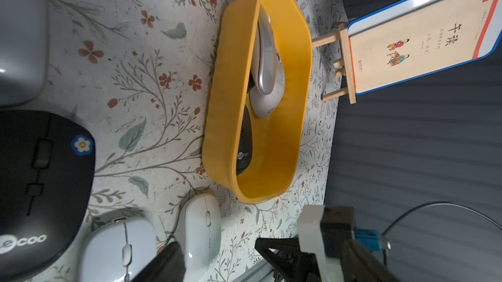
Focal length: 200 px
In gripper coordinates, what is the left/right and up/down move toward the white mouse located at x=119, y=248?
left 111 millimeters, down 54 millimeters
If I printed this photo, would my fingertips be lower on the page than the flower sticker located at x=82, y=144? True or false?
true
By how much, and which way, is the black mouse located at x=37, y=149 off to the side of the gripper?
left 127 millimeters
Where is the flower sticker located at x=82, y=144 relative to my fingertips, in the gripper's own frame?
left 120 millimeters, up 25 millimeters, forward 55 millimeters
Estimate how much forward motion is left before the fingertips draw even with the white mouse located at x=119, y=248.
40 millimeters
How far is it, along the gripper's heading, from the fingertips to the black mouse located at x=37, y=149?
35 millimeters
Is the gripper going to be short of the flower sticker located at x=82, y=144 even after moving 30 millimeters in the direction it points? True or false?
true
